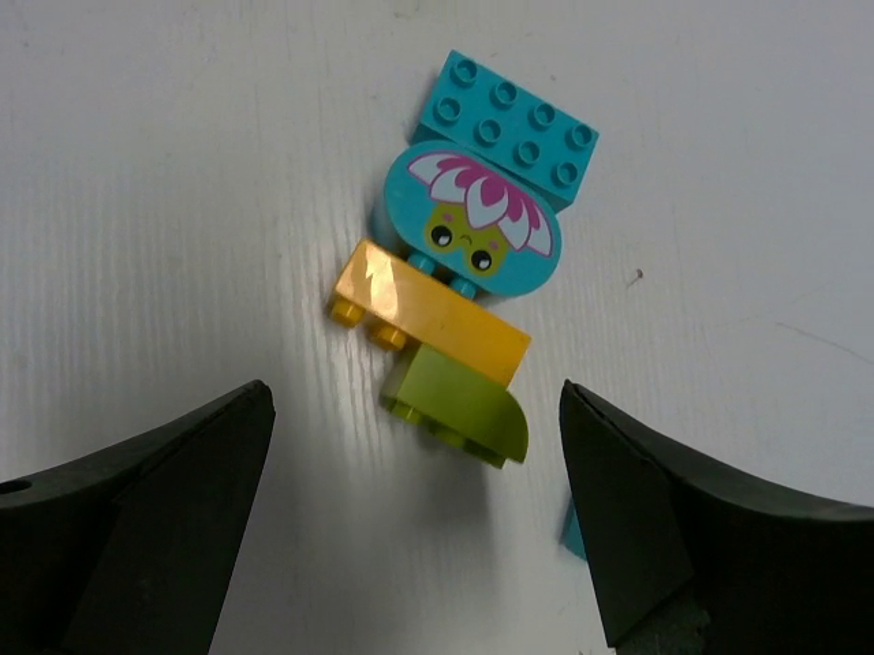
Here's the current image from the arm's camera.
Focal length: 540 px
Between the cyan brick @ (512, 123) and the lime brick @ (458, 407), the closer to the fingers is the lime brick.
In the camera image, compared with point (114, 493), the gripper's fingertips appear higher.
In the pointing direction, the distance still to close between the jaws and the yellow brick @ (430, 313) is 1.2 inches.
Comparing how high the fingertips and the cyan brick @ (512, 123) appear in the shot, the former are lower.
